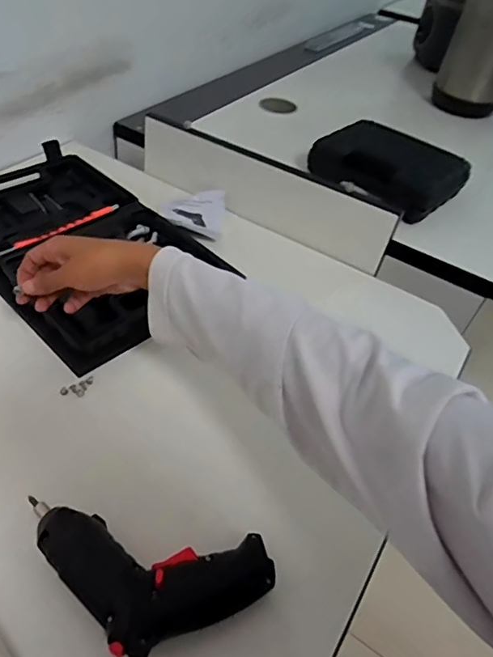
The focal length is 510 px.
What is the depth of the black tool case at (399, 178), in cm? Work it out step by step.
Edges: (321, 137), (448, 200)
Real span ≈ 23.1 cm
Span in pixels = √((448 − 321)² + (200 − 137)²) = 142 px
Distance = focal length × real span / span in pixels = 510 × 23.1 / 142 = 83.0 cm
